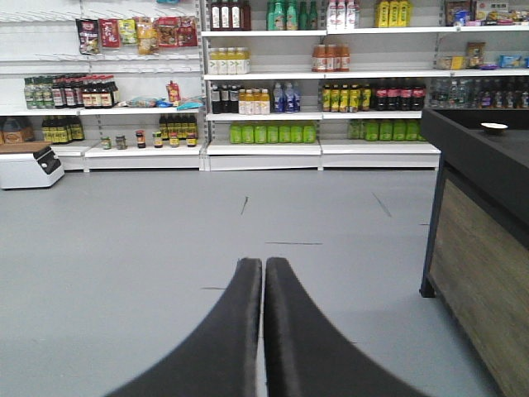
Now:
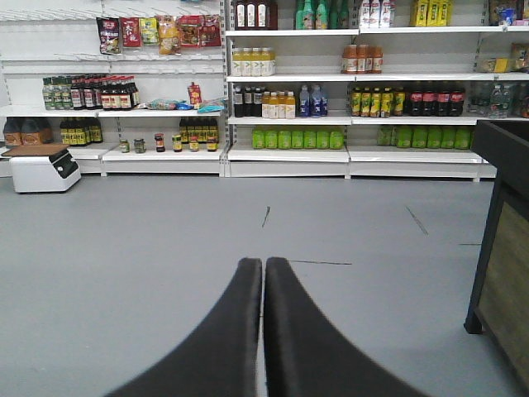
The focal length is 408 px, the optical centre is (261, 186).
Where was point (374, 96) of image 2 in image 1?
[342, 92]
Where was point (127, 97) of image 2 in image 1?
[108, 95]
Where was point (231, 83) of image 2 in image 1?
[208, 82]
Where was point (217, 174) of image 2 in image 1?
[197, 169]
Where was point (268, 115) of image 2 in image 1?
[244, 111]
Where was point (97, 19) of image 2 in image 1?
[76, 20]
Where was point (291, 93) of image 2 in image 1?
[265, 91]
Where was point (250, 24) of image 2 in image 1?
[224, 25]
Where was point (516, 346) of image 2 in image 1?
[457, 299]
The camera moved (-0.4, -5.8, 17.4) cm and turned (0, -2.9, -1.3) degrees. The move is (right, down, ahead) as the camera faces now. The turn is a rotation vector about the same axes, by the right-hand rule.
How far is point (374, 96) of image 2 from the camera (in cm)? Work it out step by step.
Same point in image 1: (342, 92)
Lens distortion: small
Without the rotation = (342, 92) rotated by (0, 2.9, 1.3) degrees = (366, 93)
Shift in x = 366 - 374 = -8 px, too small to triangulate
Depth by eye ≈ 287.5 cm
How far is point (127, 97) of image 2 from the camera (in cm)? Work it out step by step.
Same point in image 1: (108, 95)
Lens distortion: small
Without the rotation = (108, 95) rotated by (0, 2.9, 1.3) degrees = (133, 93)
Shift in x = 133 - 127 = 6 px, too small to triangulate
Depth by eye ≈ 303.0 cm
